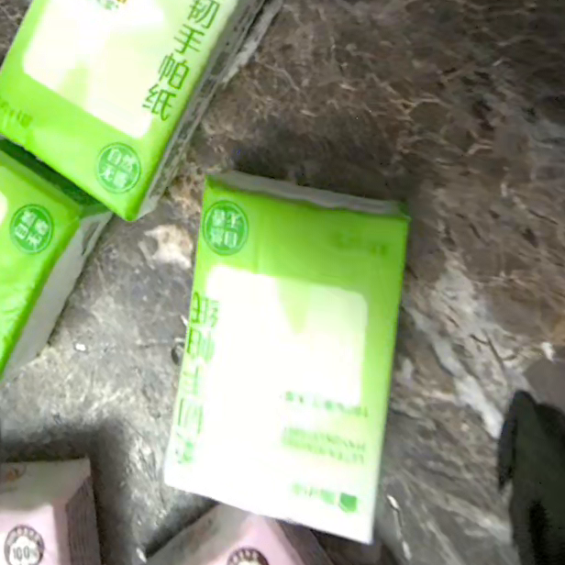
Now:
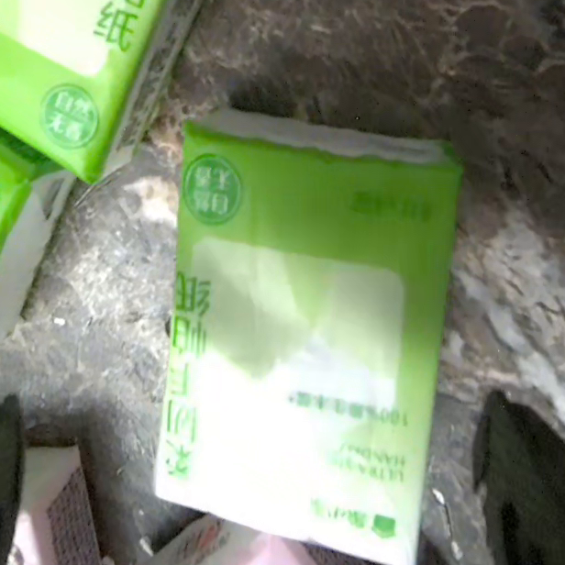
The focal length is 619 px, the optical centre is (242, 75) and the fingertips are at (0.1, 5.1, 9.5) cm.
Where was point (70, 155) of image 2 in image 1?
[115, 198]
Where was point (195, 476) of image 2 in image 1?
[198, 463]
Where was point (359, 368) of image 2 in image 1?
[333, 370]
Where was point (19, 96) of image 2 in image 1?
[79, 151]
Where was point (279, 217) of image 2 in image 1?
[275, 250]
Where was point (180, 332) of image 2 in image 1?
[193, 342]
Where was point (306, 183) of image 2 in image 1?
[297, 224]
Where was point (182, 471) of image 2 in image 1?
[187, 460]
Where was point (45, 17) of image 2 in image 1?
[105, 92]
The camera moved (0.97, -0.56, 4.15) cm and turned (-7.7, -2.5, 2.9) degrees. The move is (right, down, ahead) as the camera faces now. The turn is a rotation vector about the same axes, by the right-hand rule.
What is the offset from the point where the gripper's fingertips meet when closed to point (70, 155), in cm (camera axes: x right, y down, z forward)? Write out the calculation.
Match in image 1: (115, 198)
Lens distortion: small
With the camera's turn undone = (115, 198) rotated by (7.7, 2.5, -2.9) degrees = (149, 118)
Disparity in x = 149 - 70 = 79 px
Pixels from centre = 149 - 242 = -93 px
Depth = (focal length * move right - pixels from centre * move ahead) / disparity = (619 * 0.97 - (-93) * 4.15) / 79 = (600.43 - (-385.95)) / 79 = 986.38 / 79 = 12.5 cm
Right of the camera = (x - centre x) * depth / focal length = (70 - 242) * 12.5 / 619 = -3.5 cm
Down from the camera = (y - centre y) * depth / focal length = (155 - 75) * 12.5 / 619 = 1.6 cm
From the fingertips = (right, down, depth) - fingertips = (-3.5, 1.6, 12.5) - (0.1, 5.1, 9.5) = (-3.6, -3.5, 3.0) cm
Between the fingers? no
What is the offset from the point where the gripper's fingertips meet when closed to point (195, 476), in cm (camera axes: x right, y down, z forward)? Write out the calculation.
Match in image 1: (198, 463)
Lens distortion: small
With the camera's turn undone = (198, 463) rotated by (7.7, 2.5, -2.9) degrees = (243, 356)
Disparity in y = 356 - 476 = -120 px
Pixels from centre = 356 - 75 = 281 px
Depth = (focal length * move down - pixels from centre * move ahead) / disparity = (619 * (-0.56) - 281 * 4.15) / (-120) = (-346.64 - 1166.15) / (-120) = -1512.79 / (-120) = 12.6 cm
Right of the camera ≈ -1.0 cm
Down from the camera ≈ 7.6 cm
From the fingertips = (right, down, depth) - fingertips = (-1.0, 7.6, 12.6) - (0.1, 5.1, 9.5) = (-1.1, 2.5, 3.1) cm
Between the fingers? no
